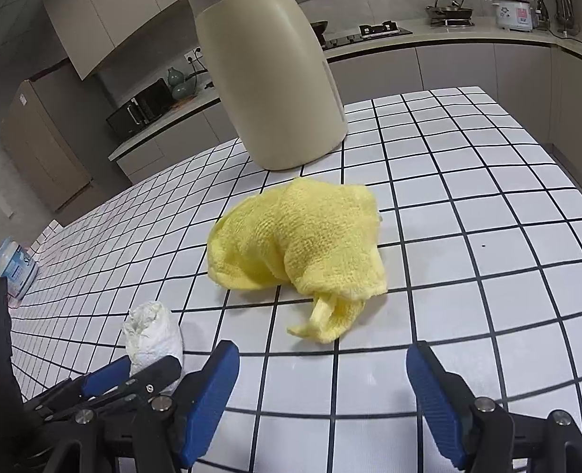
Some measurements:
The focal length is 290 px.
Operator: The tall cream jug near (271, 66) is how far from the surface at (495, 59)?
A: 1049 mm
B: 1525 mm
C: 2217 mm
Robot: B
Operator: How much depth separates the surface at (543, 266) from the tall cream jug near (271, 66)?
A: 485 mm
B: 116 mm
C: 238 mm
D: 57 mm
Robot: B
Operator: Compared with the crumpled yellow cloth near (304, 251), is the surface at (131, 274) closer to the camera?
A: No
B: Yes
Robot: A
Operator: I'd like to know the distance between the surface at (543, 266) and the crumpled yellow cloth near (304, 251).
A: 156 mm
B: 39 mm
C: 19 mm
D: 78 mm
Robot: A
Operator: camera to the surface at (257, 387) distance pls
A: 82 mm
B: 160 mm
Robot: B
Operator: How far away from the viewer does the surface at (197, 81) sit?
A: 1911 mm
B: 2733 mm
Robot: A
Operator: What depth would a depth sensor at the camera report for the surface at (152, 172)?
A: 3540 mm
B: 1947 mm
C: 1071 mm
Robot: B
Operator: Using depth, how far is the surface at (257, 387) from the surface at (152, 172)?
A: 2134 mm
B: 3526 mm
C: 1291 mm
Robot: A
